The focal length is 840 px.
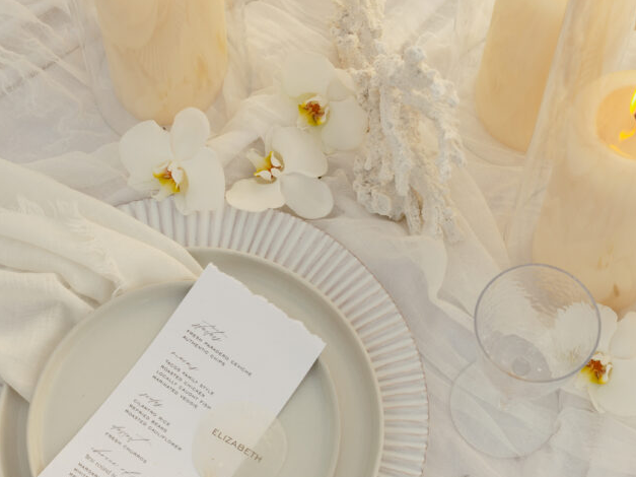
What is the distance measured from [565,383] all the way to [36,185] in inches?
18.6

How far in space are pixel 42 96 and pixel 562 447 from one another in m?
0.60

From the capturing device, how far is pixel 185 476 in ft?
2.03

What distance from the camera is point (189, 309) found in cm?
67

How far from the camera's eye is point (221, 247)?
2.44ft

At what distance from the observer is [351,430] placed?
2.16ft

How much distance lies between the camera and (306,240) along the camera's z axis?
2.43 feet

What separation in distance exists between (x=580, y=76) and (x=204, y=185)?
1.08ft

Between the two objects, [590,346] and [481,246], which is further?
[481,246]

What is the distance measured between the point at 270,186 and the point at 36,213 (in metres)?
0.20

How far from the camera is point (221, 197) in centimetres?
74

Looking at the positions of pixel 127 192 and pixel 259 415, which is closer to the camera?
pixel 259 415

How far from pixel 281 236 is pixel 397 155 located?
0.13 m

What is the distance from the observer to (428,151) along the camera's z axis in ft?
2.41

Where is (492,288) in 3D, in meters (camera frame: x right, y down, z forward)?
(0.14, 0.04, 0.66)

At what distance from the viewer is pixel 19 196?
28.0 inches

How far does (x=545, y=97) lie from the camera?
654mm

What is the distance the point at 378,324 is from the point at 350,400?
0.24 ft

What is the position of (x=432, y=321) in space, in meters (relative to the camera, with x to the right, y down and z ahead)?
(0.10, 0.07, 0.74)

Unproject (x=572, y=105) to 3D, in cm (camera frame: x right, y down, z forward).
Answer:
(19, -10, 63)

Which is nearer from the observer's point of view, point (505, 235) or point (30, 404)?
point (30, 404)
